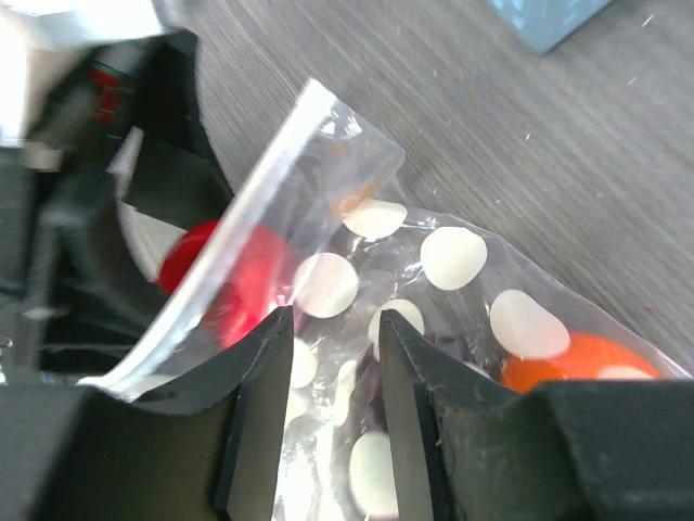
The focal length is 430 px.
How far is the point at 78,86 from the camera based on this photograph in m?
0.137

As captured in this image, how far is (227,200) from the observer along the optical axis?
0.231 meters

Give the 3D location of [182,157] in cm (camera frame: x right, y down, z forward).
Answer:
(-7.9, -5.4, 21.2)

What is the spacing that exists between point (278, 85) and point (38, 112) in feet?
0.553

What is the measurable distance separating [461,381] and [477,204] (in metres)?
0.157

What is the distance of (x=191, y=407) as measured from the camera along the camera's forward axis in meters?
0.063

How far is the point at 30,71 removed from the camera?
0.114 meters

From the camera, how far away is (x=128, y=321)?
0.160 m

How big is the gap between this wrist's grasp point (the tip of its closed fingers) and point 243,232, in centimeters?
4.9

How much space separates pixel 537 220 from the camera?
0.690 ft

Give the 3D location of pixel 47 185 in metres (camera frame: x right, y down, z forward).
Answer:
(-0.094, -0.026, 0.135)

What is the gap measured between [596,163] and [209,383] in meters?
0.203

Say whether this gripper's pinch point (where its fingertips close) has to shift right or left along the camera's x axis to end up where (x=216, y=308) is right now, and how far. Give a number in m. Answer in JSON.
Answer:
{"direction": "left", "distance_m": 0.051}

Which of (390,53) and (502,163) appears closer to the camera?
(502,163)

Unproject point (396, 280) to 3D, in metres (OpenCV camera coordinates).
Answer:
(0.025, 0.007, 0.197)

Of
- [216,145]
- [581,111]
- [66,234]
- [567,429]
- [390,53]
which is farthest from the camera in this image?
[216,145]

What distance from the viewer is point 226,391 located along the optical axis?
7.5 cm

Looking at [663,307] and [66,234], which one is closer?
[66,234]

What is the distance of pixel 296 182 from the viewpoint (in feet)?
0.611

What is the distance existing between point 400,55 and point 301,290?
0.478 feet

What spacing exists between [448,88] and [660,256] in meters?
0.132

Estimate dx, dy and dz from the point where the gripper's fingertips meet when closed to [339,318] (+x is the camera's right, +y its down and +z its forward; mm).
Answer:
(2, 7, 49)

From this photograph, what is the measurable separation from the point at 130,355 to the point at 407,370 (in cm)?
12.4

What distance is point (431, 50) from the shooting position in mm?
233

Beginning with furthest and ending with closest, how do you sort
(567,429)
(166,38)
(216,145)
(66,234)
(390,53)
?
(216,145)
(390,53)
(166,38)
(66,234)
(567,429)

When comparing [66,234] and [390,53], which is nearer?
[66,234]

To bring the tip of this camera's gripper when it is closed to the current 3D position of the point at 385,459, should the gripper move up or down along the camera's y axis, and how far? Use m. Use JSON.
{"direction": "down", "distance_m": 0.060}
